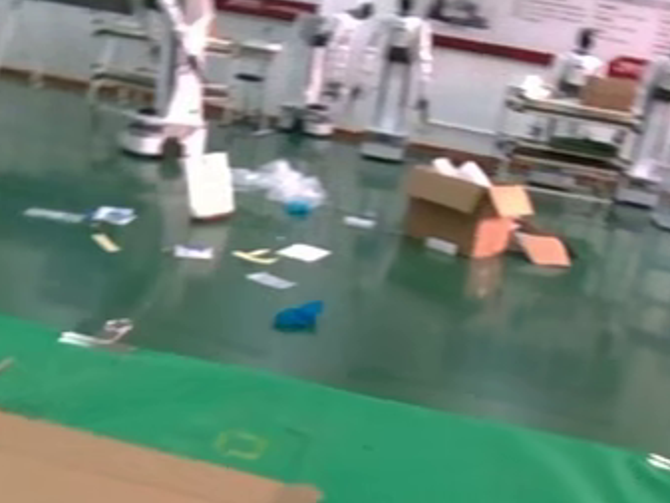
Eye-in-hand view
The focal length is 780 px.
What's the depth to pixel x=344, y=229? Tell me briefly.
Pixel x=344, y=229 appears at a camera distance of 454 centimetres.
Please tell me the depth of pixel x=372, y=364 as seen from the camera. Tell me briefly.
Pixel x=372, y=364 lies at roughly 278 centimetres from the camera.
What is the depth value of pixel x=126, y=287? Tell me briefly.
The depth of pixel x=126, y=287 is 311 centimetres.
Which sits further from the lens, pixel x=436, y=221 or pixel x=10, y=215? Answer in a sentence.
As for pixel x=10, y=215 and pixel x=436, y=221, the farther away is pixel x=436, y=221.
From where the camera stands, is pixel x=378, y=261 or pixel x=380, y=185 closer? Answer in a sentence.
In this photo, of pixel x=378, y=261 and pixel x=380, y=185, the one closer to the camera is pixel x=378, y=261.
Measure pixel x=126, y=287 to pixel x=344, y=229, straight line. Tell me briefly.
The distance separating pixel x=126, y=287 and pixel x=344, y=229 is roughly 170 centimetres.
